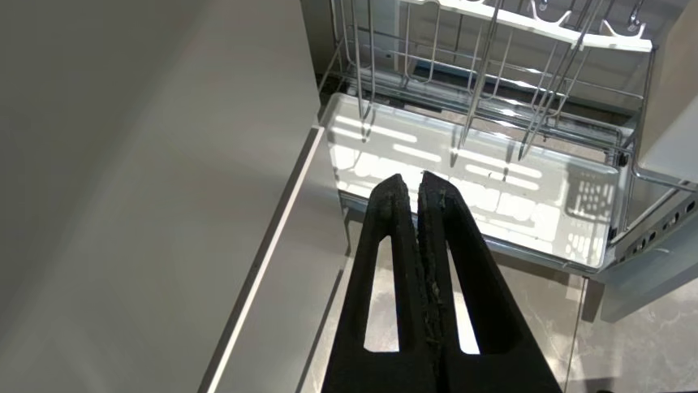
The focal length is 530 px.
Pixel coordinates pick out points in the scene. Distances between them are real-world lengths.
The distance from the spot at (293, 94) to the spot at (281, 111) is 0.9 in.
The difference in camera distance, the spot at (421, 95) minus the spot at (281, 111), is 16.0 in.
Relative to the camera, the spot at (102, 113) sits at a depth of 8.0 in.
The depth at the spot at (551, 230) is 27.5 in.
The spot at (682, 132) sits 15.7 in from the camera.
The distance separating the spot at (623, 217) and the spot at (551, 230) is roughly 3.5 in.
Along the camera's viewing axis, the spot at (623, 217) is 26.2 in out.
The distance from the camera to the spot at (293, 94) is 15.7 in.
